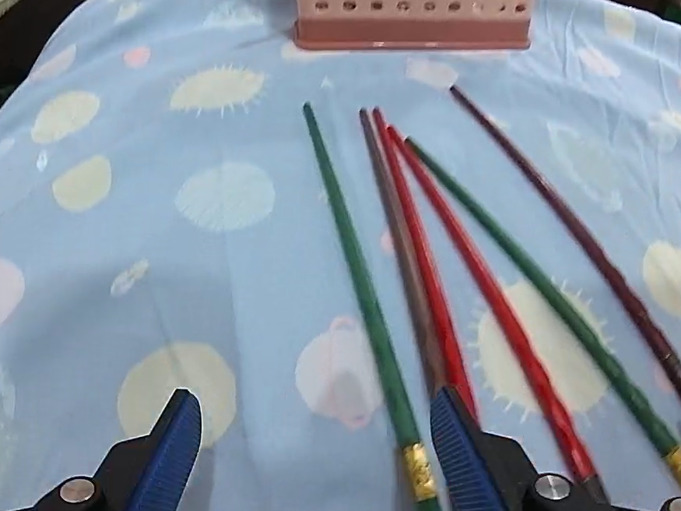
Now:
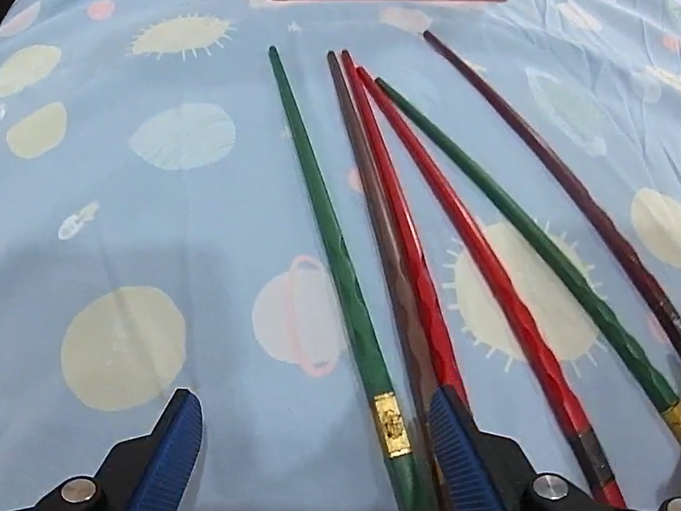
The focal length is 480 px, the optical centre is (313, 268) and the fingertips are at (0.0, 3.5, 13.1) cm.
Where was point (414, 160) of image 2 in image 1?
[442, 222]
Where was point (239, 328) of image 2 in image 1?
[283, 383]
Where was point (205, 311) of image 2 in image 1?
[252, 367]
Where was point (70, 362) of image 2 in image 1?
[126, 413]
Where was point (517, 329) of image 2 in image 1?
[532, 384]
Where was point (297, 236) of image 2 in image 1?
[336, 298]
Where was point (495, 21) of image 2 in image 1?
[518, 73]
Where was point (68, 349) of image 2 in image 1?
[124, 401]
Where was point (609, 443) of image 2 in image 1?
[612, 486]
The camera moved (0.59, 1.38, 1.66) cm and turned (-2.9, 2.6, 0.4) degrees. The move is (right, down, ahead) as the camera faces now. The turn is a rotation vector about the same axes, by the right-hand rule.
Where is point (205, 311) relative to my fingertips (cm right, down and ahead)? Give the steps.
Match in image 1: (252, 367)
Lens distortion: small
With the camera's turn undone = (252, 367) rotated by (2.9, -2.6, -0.4) degrees = (231, 343)
Parallax in y = 343 - 311 = 32 px
Pixels from centre = 343 - 268 = 75 px
Depth = (focal length · move down - pixels from centre · move ahead) / parallax = (480 · 1.38 - 75 · 1.66) / 32 = (662.4 - 124.5) / 32 = 537.9 / 32 = 16.8 cm
Right of the camera = (x - centre x) · depth / focal length = (205 - 313) · 16.8 / 480 = -3.8 cm
Down from the camera = (y - centre y) · depth / focal length = (311 - 268) · 16.8 / 480 = 1.5 cm
Offset = (right, down, depth) - fingertips = (-3.8, 1.5, 16.8) - (0.0, 3.5, 13.1) = (-3.8, -2.0, 3.7) cm
Would the fingertips close on that exact spot? no
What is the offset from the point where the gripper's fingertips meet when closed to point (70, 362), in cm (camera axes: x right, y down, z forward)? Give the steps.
Match in image 1: (126, 413)
Lens distortion: too large to triangulate
Estimated depth ≈ 14.6 cm
Right of the camera ≈ -8.3 cm
Down from the camera ≈ 3.2 cm
Offset = (right, down, depth) - fingertips = (-8.3, 3.2, 14.6) - (0.0, 3.5, 13.1) = (-8.3, -0.3, 1.5) cm
Would the fingertips close on that exact spot? no
